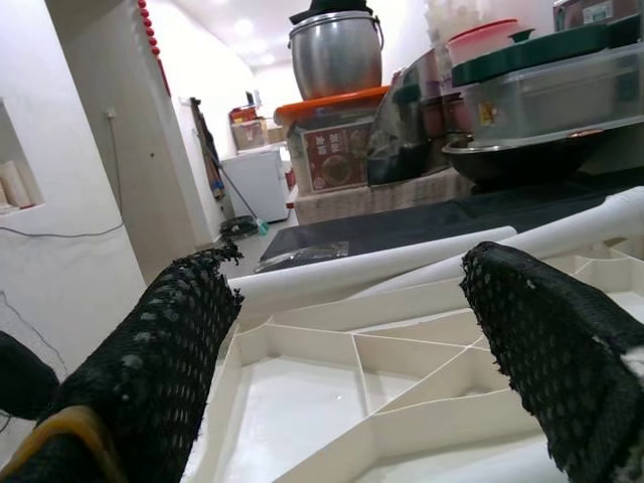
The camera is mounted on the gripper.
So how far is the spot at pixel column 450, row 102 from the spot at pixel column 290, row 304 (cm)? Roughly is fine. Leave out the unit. 96
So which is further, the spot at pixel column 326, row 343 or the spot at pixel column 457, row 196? spot at pixel column 457, row 196
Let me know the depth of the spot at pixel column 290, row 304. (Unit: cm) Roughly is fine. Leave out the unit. 38
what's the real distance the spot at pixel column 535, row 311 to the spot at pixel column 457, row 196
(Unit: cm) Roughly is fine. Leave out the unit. 110
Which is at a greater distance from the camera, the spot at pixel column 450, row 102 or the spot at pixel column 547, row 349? spot at pixel column 450, row 102
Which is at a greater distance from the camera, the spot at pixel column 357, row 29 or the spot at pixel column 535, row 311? spot at pixel column 357, row 29
